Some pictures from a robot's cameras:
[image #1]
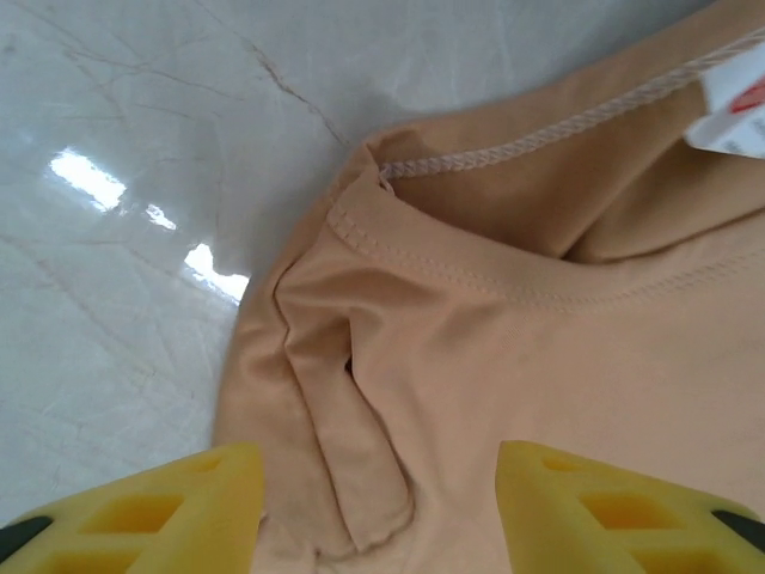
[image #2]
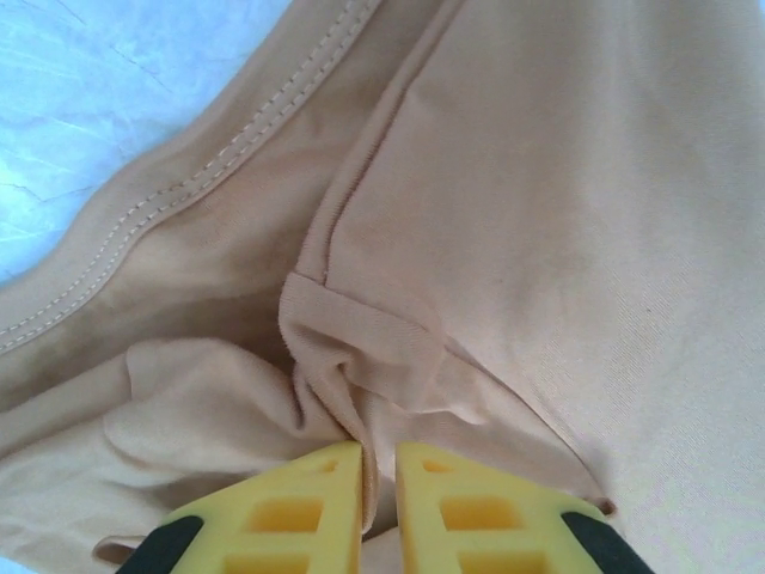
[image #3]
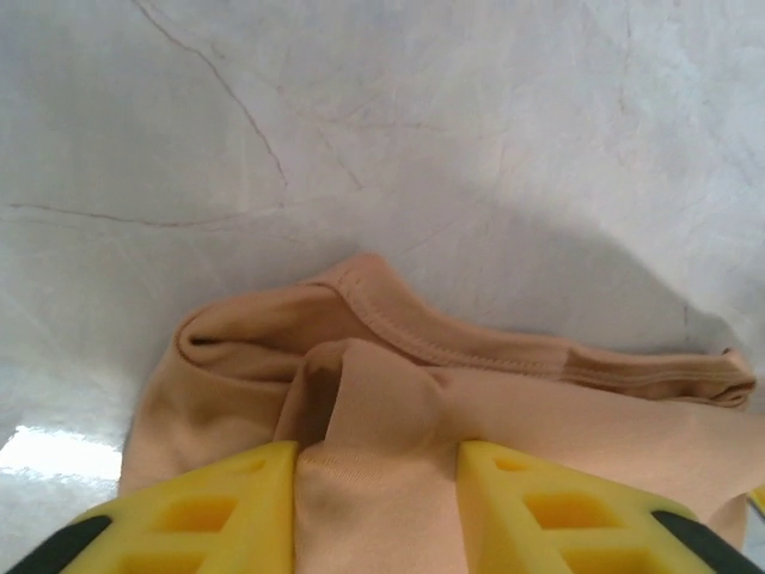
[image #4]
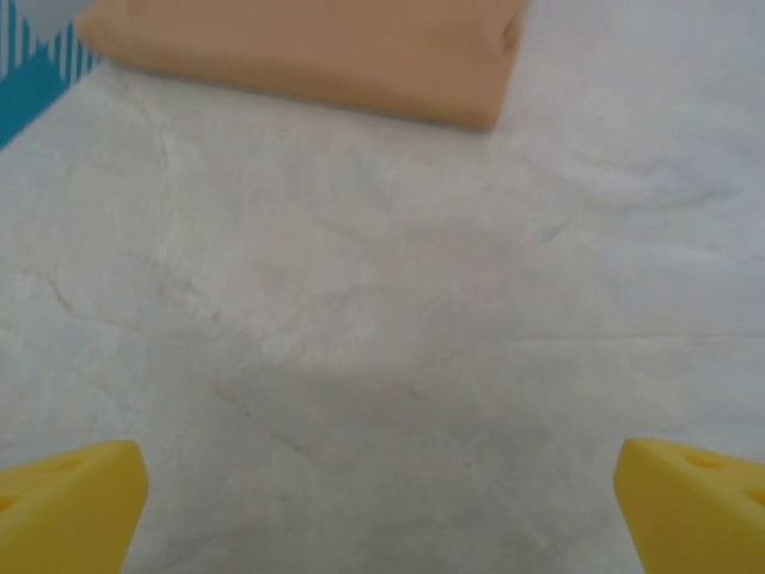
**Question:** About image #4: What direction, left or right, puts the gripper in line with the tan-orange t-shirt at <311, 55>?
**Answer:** Left

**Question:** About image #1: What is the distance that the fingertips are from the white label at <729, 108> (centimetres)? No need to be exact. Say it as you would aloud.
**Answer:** Eleven centimetres

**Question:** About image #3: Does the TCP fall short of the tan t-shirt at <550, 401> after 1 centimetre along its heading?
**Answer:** Yes

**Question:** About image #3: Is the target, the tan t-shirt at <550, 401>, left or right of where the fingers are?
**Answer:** Right

